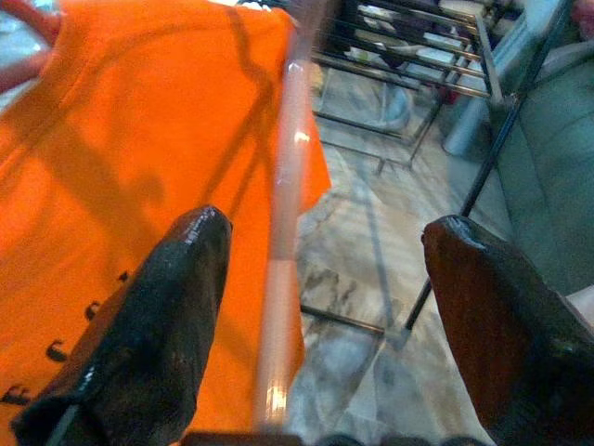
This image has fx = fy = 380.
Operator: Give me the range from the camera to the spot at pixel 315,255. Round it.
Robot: 39 inches
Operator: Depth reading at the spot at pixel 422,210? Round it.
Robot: 45 inches
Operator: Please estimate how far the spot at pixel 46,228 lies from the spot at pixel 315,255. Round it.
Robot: 33 inches
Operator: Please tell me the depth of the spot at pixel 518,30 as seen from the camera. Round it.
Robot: 44 inches
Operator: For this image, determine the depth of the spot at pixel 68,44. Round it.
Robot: 7 inches
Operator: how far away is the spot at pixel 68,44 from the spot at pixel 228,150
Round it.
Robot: 4 inches
